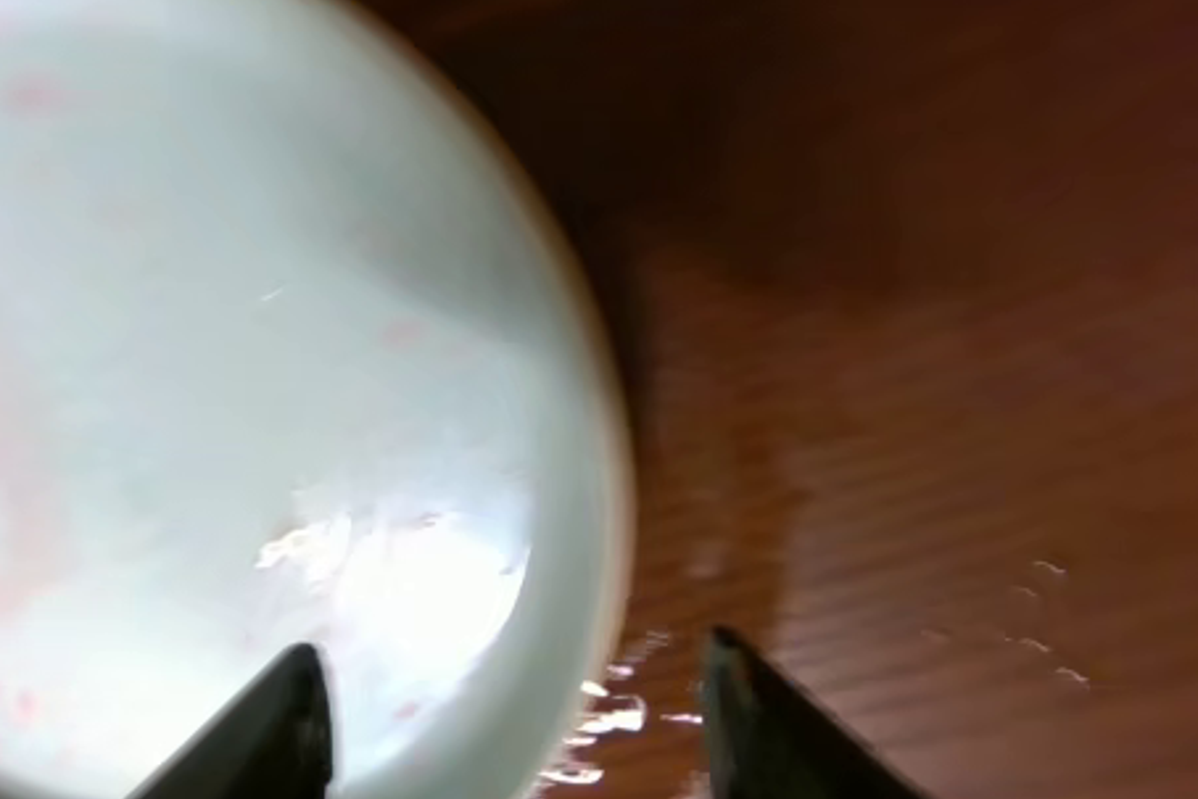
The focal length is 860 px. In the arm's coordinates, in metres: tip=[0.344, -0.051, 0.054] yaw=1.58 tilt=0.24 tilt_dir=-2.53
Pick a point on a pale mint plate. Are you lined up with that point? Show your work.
Pale mint plate: at (106, 396)
Where the gripper would land: (534, 529)
Error right in the picture: about -0.078 m
Error up in the picture: about 0.020 m
Picture right, in the arm's axes = (cos(yaw), sin(yaw)) = (cos(1.58), sin(1.58)) = (-0.009, 1.000)
Picture up, in the arm's axes = (-sin(yaw), cos(yaw)) = (-1.000, -0.009)
Move = error right * picture right + error up * picture up = -0.078 * (-0.009, 1.000) + 0.020 * (-1.000, -0.009) = (-0.019, -0.078) m
Goal = tip + move = (0.344, -0.051) + (-0.019, -0.078) = (0.325, -0.129) m
Length of the move = sqrt((-0.019)^2 + (-0.078)^2) = 0.080 m
Lined up (within 0.02 m)? 0.080 >= 0.02, so no
